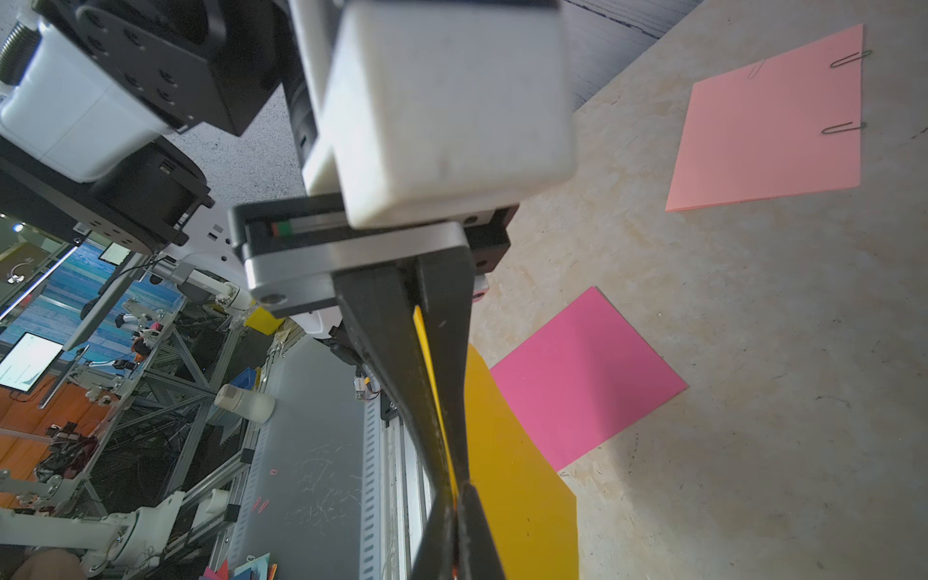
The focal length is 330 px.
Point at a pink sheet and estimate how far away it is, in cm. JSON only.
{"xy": [585, 377], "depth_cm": 35.0}
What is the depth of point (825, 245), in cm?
27.5
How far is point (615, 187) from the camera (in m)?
0.445
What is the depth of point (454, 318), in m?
0.108
